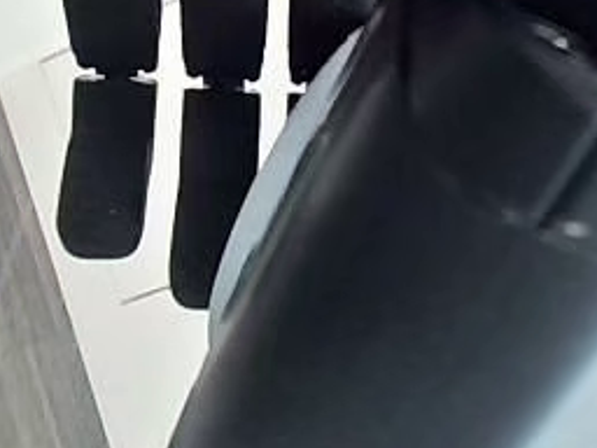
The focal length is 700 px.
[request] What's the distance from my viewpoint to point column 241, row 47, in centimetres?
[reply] 14.0 cm
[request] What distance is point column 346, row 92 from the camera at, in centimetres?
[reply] 6.2 cm
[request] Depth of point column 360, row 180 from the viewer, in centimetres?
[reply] 6.0 cm
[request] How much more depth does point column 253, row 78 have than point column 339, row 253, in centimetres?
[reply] 8.3 cm
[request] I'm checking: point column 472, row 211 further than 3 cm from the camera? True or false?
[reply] true
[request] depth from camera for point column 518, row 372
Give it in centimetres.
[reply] 6.4 cm
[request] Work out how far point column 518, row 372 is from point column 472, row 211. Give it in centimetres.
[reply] 1.6 cm
